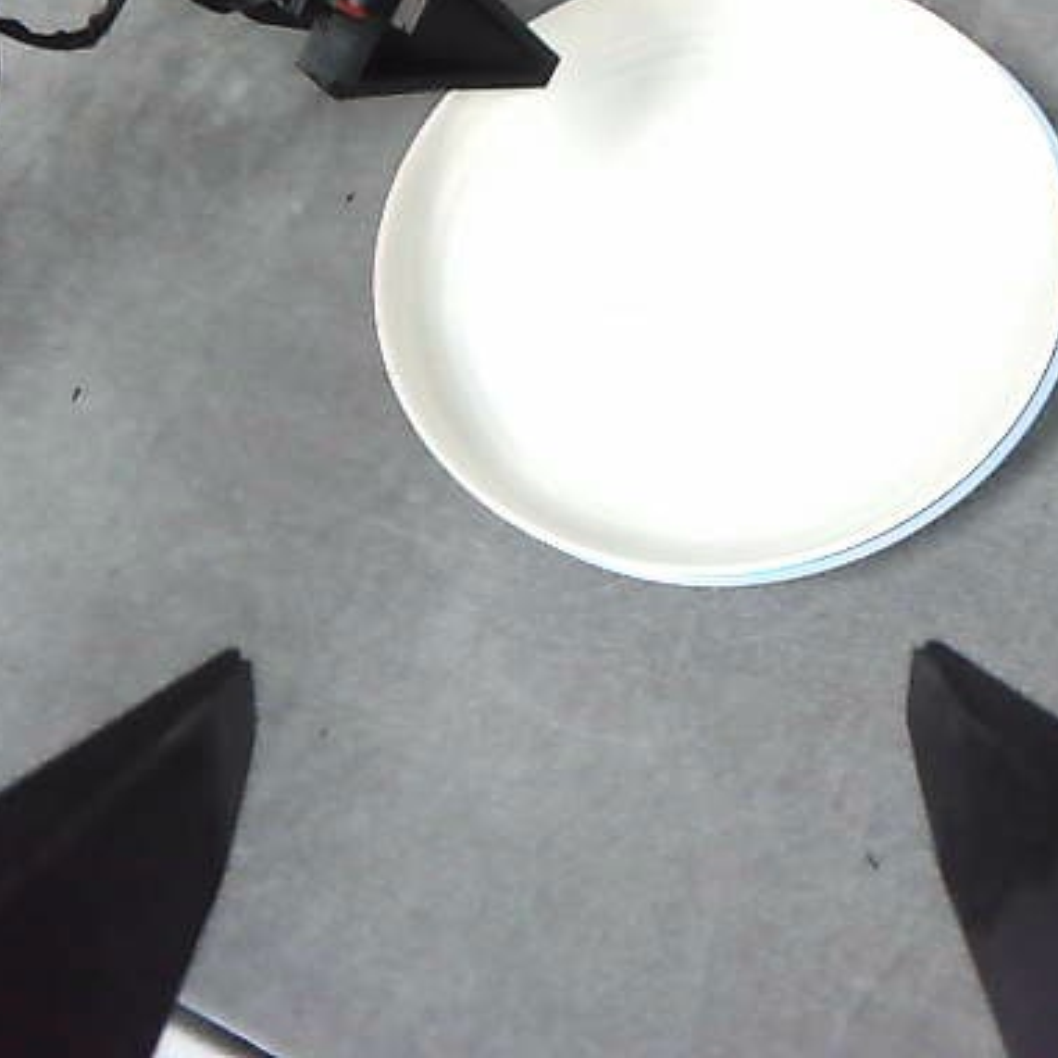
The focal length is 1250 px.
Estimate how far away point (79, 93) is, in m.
0.520
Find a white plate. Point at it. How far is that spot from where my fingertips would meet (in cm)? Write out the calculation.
Where the fingertips would meet: at (590, 688), depth ≈ 12.3 cm
White plate: at (728, 295), depth ≈ 39.5 cm
Ahead = object depth - fingertip depth = 39.5 - 12.3 = 27.2 cm
Right of the fingertips ≈ 4.6 cm
Down from the fingertips ≈ -5.9 cm
Distance = √(ahead² + right² + down²) = √(27.2² + 4.6² + (-5.9)²) = 28.2 cm
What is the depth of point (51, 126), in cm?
51.7
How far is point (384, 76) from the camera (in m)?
0.380
